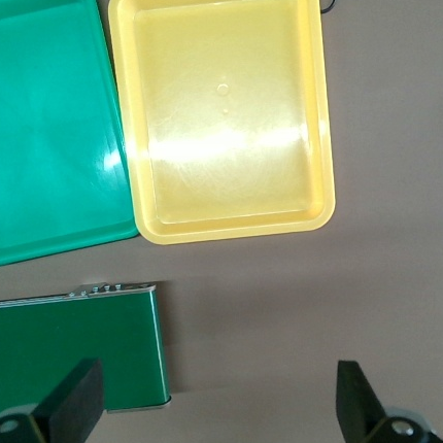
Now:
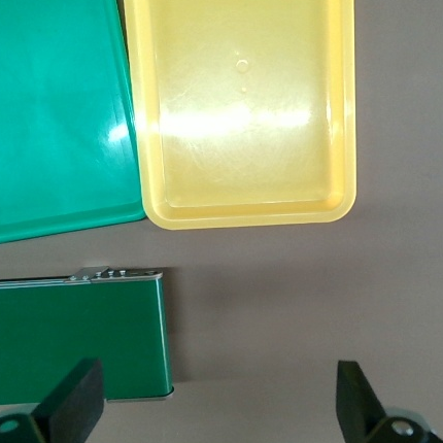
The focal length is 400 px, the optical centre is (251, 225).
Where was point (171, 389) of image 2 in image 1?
[168, 398]
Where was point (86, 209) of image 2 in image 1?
[82, 229]
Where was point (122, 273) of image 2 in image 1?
[117, 287]
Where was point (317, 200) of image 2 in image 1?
[300, 210]
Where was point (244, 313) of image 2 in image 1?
[237, 322]
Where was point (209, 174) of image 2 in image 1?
[197, 191]
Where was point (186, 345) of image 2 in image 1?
[183, 356]
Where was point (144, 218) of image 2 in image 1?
[137, 235]
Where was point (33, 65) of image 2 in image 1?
[30, 98]
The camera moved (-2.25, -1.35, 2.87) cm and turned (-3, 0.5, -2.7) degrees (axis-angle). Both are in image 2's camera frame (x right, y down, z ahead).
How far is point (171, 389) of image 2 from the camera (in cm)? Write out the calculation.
In image 1: (168, 398)
Lens distortion: small
Without the rotation = (168, 398) rotated by (3, -0.5, 2.7) degrees = (159, 370)
Shift in y = 370 − 389 = -19 px
Pixels from centre = 370 − 225 = 145 px
Depth = (focal length × move down − pixels from centre × move ahead) ÷ shift = (400 × (-1.35) − 145 × 2.87) ÷ (-19) = (-540 − 416.15) ÷ (-19) = -956.15 ÷ (-19) = 50.3 cm
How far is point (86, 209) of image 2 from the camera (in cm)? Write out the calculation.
In image 1: (82, 229)
Lens distortion: small
Without the rotation = (82, 229) rotated by (3, -0.5, 2.7) degrees = (78, 200)
Shift in y = 200 − 209 = -9 px, too small to triangulate
Depth ≈ 52.1 cm
